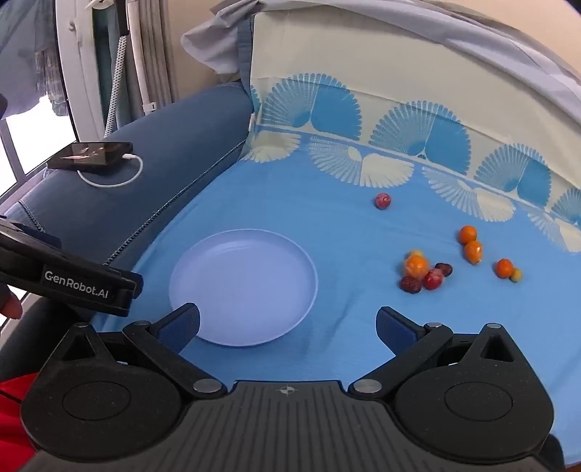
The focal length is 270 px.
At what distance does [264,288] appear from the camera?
0.360 meters

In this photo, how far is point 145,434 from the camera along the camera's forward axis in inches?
1.47

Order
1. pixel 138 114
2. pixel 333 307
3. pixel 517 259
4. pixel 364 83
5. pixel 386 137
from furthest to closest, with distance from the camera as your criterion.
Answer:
pixel 138 114 → pixel 386 137 → pixel 364 83 → pixel 517 259 → pixel 333 307

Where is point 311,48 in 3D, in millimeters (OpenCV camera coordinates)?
(55, -484, 547)

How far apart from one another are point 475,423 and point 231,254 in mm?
384

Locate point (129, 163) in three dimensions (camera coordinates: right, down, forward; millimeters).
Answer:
(-243, -123, 351)

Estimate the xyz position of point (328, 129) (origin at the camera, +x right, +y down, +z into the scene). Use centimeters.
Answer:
(10.1, -29.0, 64.3)

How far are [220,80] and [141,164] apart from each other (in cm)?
55.4

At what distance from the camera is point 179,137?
17.67 inches

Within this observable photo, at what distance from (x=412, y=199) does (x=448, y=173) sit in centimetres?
18.3

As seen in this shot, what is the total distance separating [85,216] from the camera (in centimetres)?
28.8

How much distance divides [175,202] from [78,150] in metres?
0.206

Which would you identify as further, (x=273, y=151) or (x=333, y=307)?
(x=273, y=151)

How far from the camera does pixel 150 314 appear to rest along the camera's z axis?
1.052 ft

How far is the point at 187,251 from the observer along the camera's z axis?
0.373m

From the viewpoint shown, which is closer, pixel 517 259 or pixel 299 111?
pixel 517 259

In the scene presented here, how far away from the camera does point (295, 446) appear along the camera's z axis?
3.9 cm

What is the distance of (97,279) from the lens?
116 mm

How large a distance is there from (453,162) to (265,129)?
496mm

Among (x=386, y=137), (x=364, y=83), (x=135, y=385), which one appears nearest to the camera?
(x=135, y=385)

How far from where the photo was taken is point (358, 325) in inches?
12.71

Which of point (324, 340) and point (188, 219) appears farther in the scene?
point (188, 219)

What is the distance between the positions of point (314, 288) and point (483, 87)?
24.61 inches
